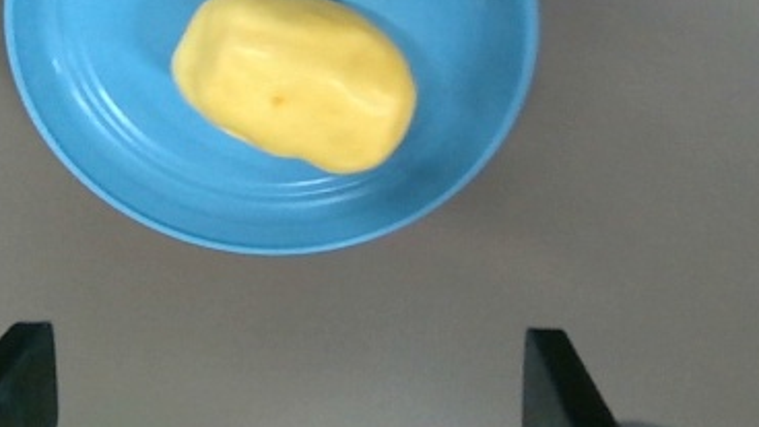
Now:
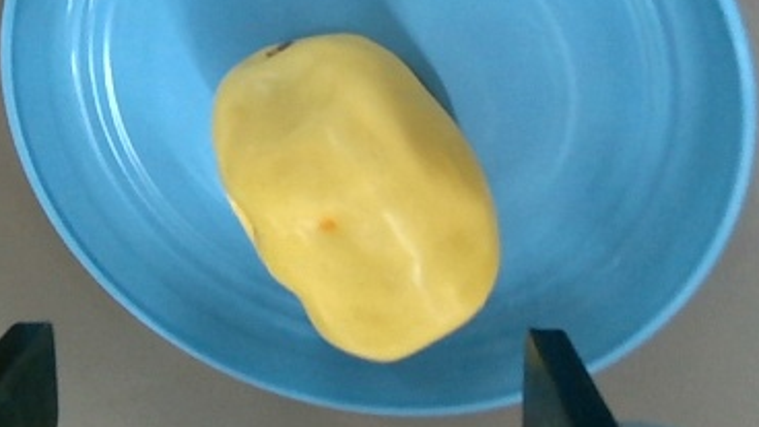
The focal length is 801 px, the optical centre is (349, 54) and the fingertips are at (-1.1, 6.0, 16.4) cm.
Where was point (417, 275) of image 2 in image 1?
[347, 93]
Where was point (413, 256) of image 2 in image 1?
[337, 85]
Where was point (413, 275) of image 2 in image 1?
[345, 95]
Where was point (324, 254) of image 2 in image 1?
[289, 119]
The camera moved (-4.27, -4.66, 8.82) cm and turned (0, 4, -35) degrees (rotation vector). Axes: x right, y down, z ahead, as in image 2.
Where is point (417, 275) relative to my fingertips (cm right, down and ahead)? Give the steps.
In image 1: (347, 93)
Lens distortion: small
Corrected for the turn = (347, 93) rotated by (0, -4, 35) degrees = (272, 68)
Parallax in y = 68 - 275 = -207 px
Pixels from centre = 68 - 54 = 14 px
Depth = (focal length * move down - pixels from centre * move ahead) / parallax = (801 * (-4.66) - 14 * 8.82) / (-207) = (-3732.66 - 123.48) / (-207) = -3856.14 / (-207) = 18.6 cm
Right of the camera = (x - centre x) * depth / focal length = (417 - 349) * 18.6 / 801 = 1.6 cm
Down from the camera = (y - centre y) * depth / focal length = (275 - 54) * 18.6 / 801 = 5.1 cm
Offset = (right, down, depth) - fingertips = (1.6, 5.1, 18.6) - (-1.1, 6.0, 16.4) = (2.7, -0.9, 2.2) cm
Between the fingers? no
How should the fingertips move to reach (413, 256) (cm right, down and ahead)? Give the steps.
In image 1: (337, 85)
Lens distortion: small
Corrected for the turn = (337, 85) rotated by (0, -4, 35) degrees = (269, 56)
Parallax in y = 56 - 256 = -200 px
Pixels from centre = 56 - 54 = 2 px
Depth = (focal length * move down - pixels from centre * move ahead) / parallax = (801 * (-4.66) - 2 * 8.82) / (-200) = (-3732.66 - 17.64) / (-200) = -3750.3 / (-200) = 18.8 cm
Right of the camera = (x - centre x) * depth / focal length = (413 - 349) * 18.8 / 801 = 1.5 cm
Down from the camera = (y - centre y) * depth / focal length = (256 - 54) * 18.8 / 801 = 4.7 cm
Offset = (right, down, depth) - fingertips = (1.5, 4.7, 18.8) - (-1.1, 6.0, 16.4) = (2.6, -1.3, 2.4) cm
Between the fingers? no
